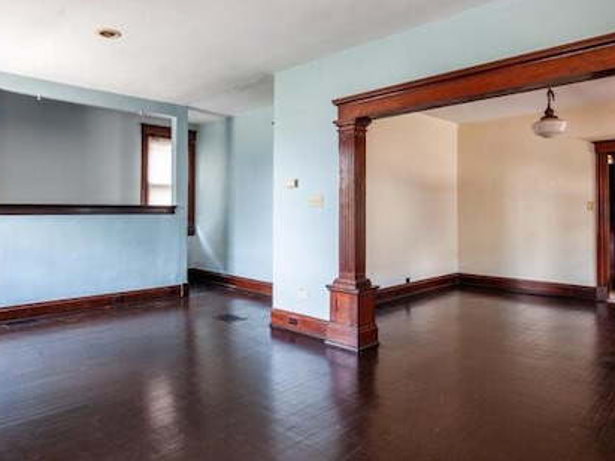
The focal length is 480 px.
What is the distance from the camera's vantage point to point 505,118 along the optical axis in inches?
336

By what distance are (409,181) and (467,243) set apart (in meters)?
1.98

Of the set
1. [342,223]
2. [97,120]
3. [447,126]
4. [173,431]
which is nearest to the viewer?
[173,431]

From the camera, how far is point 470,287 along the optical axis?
885 centimetres

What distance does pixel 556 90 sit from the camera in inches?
257

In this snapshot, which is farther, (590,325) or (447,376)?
(590,325)

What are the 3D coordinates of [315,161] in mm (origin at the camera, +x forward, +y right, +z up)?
(5122, 74, 715)

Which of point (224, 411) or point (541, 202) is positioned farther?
point (541, 202)

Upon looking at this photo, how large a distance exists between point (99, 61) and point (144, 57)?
0.54m

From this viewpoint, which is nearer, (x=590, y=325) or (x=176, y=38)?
(x=176, y=38)

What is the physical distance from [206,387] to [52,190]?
4.83 meters

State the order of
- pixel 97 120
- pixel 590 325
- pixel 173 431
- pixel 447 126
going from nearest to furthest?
1. pixel 173 431
2. pixel 590 325
3. pixel 97 120
4. pixel 447 126

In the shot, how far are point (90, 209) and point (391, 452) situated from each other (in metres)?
5.10

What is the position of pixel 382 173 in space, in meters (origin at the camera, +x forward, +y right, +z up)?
(7.36, 1.10, 0.84)

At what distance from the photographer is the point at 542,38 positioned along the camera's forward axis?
3.56 meters

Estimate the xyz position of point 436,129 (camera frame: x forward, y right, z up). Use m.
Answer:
(8.60, 2.20, 1.74)

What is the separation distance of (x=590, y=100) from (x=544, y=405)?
5.29 metres

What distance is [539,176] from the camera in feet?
27.1

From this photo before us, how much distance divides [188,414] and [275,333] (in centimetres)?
223

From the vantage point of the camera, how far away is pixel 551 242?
8138 millimetres

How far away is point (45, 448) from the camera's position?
2540 millimetres

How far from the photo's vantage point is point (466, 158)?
9059 millimetres

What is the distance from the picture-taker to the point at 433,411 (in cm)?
326
